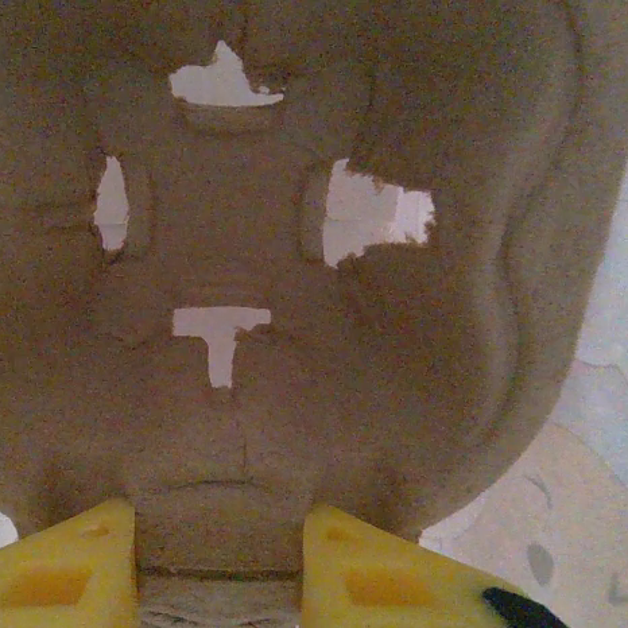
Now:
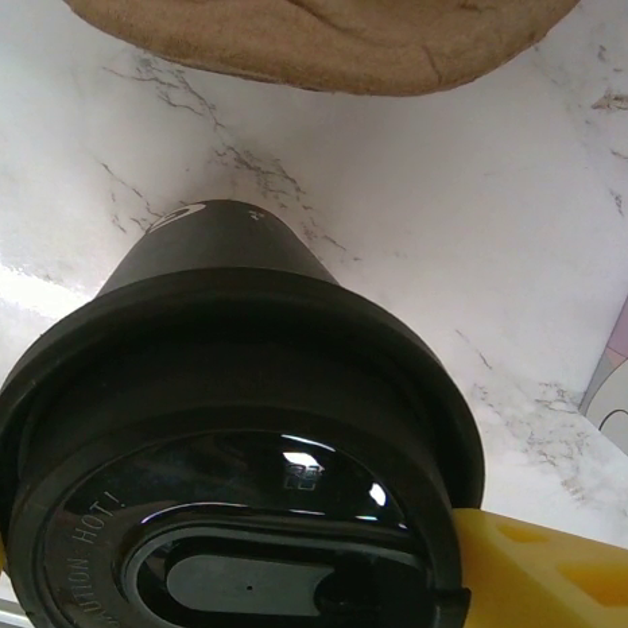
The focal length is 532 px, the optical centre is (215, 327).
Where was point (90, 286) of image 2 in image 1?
out of view
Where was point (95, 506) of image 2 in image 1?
moved
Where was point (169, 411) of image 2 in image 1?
moved
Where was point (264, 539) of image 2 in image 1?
moved
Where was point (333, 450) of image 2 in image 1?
moved
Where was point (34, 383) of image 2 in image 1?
moved
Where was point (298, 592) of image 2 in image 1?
moved
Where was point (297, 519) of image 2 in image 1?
moved
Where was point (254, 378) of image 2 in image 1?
moved
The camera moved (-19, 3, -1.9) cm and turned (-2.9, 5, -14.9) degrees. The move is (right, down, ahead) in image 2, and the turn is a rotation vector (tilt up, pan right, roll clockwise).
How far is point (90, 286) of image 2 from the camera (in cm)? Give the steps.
In image 1: out of view, so can't triangulate
Depth by eye ≈ 19.1 cm
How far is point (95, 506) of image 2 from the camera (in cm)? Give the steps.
In image 1: it moved, so can't triangulate
Depth by eye ≈ 7.5 cm
